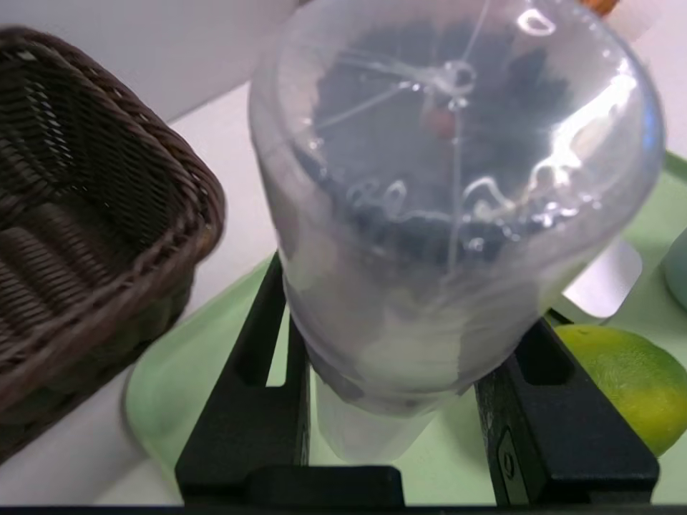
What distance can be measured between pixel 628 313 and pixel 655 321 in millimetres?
15

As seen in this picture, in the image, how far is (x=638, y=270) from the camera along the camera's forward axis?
261 millimetres

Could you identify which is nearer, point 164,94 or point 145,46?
point 145,46

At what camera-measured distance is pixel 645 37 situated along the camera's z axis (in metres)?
0.442

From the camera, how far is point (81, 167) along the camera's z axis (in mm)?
292

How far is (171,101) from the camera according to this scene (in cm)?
36.3

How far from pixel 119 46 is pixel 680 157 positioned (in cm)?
40.3

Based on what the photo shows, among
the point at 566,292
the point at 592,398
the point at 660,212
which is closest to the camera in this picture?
the point at 592,398

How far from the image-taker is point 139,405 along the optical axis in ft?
0.775

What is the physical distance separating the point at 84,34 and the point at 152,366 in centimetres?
21.4

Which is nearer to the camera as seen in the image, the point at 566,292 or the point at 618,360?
the point at 618,360

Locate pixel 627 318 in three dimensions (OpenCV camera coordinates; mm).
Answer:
(167, 36, 269)

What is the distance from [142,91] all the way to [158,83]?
0.046 feet

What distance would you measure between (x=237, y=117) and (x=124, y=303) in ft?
0.811

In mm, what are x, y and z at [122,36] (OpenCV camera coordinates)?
(-148, -148, 307)

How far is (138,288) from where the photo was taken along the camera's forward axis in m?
0.172

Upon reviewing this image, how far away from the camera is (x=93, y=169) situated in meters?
0.286

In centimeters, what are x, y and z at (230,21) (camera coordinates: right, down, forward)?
(-8.8, -18.3, 35.8)

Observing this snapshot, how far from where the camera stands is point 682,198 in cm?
32.2

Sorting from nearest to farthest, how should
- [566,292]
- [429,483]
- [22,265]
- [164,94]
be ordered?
[429,483], [566,292], [22,265], [164,94]

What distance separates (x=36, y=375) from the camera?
0.157m

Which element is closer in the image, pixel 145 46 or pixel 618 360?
pixel 618 360
